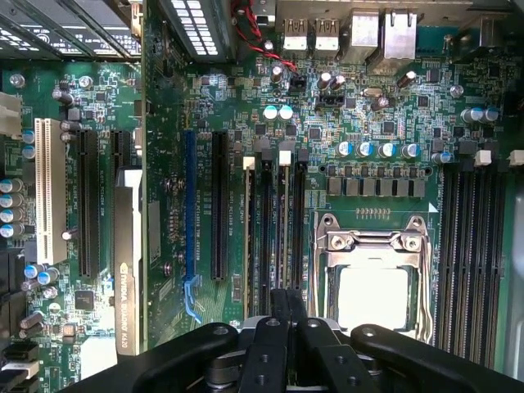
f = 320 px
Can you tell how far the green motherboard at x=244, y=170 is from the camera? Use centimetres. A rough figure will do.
18 centimeters
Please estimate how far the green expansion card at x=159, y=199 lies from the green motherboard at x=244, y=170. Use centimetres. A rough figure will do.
5 centimeters
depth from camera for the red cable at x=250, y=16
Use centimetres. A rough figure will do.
17 centimeters
